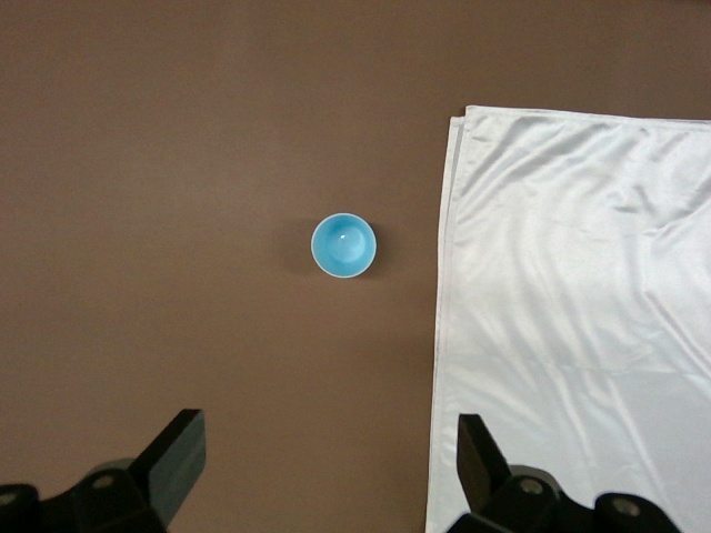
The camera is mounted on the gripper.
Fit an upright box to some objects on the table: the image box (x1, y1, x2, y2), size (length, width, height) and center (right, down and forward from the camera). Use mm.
blue bowl: [311, 213, 377, 278], [82, 78, 45], [-13, -28, 571] mm

